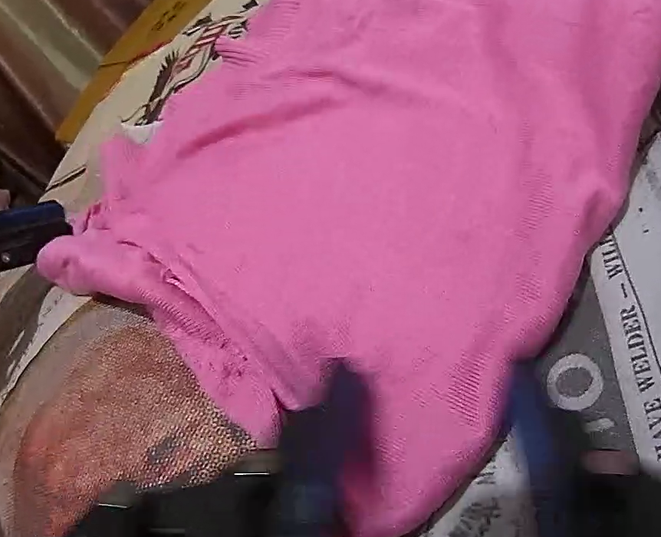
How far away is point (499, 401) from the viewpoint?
0.334 feet

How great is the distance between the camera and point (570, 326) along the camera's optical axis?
0.378 ft

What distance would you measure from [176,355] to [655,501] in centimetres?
12.8

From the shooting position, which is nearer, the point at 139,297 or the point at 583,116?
the point at 583,116

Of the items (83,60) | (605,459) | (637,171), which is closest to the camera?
(605,459)

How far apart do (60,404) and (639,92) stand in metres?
0.221

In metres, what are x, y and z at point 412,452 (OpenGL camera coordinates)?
(0.018, -0.042, -0.102)

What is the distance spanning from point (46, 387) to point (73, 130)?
70.8 centimetres

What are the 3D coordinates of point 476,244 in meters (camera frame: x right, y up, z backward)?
(0.038, 0.006, -0.120)

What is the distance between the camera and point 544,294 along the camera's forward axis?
10.9 centimetres

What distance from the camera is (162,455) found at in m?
0.120

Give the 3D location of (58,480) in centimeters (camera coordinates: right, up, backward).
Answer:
(-9.3, -6.7, -12.6)

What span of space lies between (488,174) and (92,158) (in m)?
0.377

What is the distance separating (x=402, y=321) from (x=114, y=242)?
0.122 m

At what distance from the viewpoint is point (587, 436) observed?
0.251 ft

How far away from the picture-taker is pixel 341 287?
131 millimetres

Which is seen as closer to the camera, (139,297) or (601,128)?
(601,128)

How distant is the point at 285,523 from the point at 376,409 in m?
0.046

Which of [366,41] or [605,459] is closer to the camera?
[605,459]

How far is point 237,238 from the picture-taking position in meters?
0.155

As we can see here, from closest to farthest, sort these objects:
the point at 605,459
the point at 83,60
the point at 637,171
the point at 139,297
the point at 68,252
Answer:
the point at 605,459 < the point at 637,171 < the point at 139,297 < the point at 68,252 < the point at 83,60

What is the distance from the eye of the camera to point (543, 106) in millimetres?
127

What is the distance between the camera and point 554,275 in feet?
0.361
